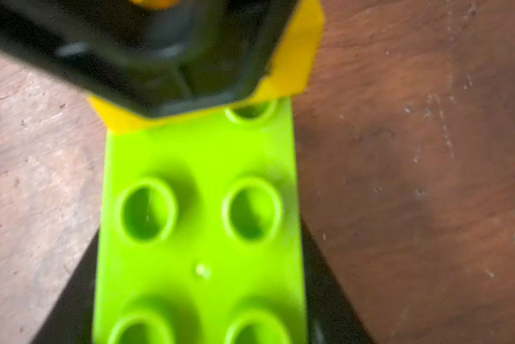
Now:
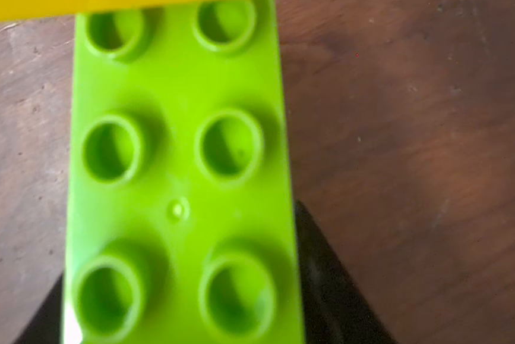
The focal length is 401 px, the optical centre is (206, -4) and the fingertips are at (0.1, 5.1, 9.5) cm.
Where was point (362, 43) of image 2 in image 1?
[331, 138]
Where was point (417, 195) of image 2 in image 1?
[377, 299]
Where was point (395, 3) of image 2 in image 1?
[365, 100]
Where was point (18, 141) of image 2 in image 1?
out of view
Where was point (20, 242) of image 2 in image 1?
out of view
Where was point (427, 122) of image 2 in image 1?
[390, 225]
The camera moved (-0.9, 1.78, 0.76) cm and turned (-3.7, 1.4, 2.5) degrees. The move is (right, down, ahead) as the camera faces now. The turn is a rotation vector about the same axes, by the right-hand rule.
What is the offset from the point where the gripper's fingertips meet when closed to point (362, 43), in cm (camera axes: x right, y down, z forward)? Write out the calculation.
Match in image 1: (331, 138)
Lens distortion: small, but non-square pixels can throw off triangulation
Estimated depth ~ 11.6 cm
Right of the camera = (x - centre x) * depth / focal length = (362 - 206) * 11.6 / 401 = 4.5 cm
Down from the camera = (y - centre y) * depth / focal length = (43 - (-4)) * 11.6 / 401 = 1.4 cm
Offset = (right, down, depth) - fingertips = (4.5, 1.4, 11.6) - (0.1, 5.1, 9.5) = (4.4, -3.7, 2.1) cm
Would the fingertips close on that exact spot? no
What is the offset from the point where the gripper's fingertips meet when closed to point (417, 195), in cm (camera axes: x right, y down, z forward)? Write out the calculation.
Match in image 1: (377, 299)
Lens distortion: small, but non-square pixels can throw off triangulation
Estimated depth ~ 10.5 cm
Right of the camera ~ 5.5 cm
Down from the camera ~ 4.9 cm
Offset = (right, down, depth) - fingertips = (5.5, 4.9, 10.5) - (0.1, 5.1, 9.5) = (5.4, -0.2, 1.0) cm
Would the fingertips close on that exact spot? no
